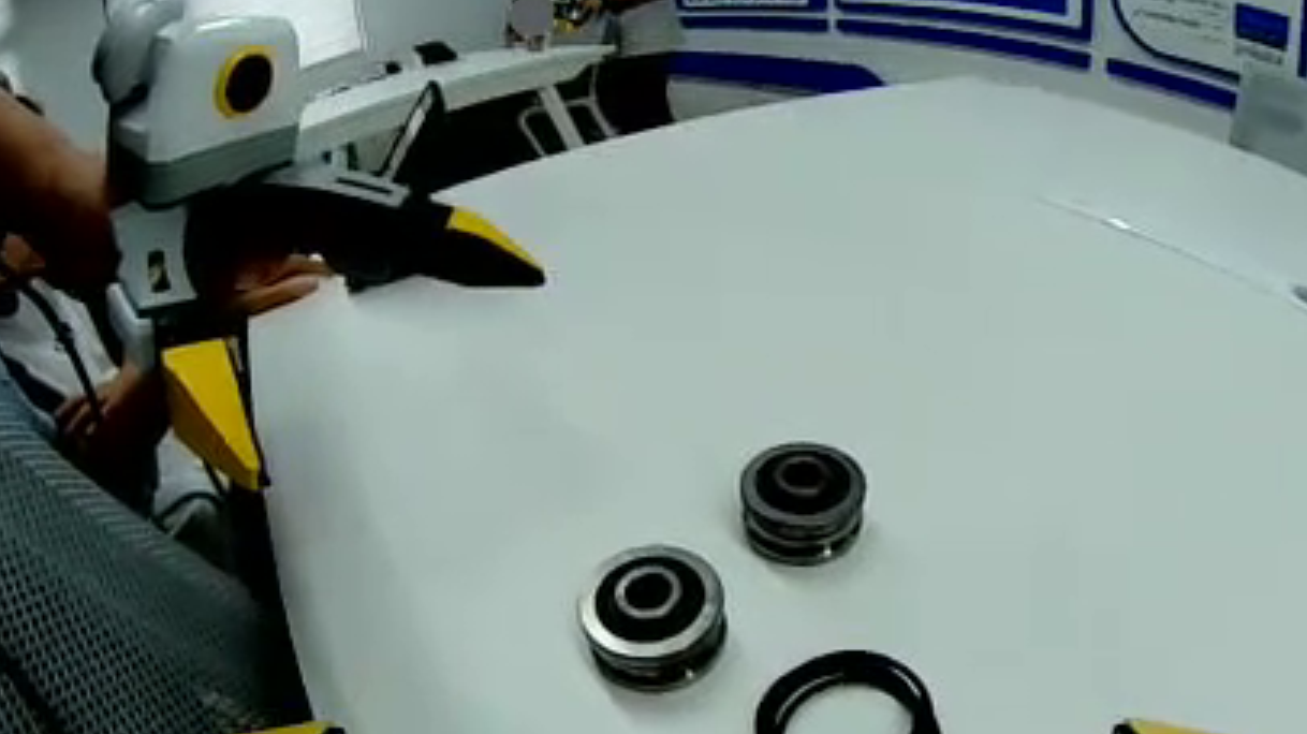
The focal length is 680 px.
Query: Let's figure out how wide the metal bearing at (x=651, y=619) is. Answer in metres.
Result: 0.040 metres.
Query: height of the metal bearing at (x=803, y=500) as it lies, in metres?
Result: 0.021 metres.
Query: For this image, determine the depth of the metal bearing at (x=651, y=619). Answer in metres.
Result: 0.175 metres.
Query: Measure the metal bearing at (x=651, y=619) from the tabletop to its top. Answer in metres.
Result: 0.021 metres.
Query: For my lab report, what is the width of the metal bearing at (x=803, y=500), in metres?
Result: 0.037 metres.
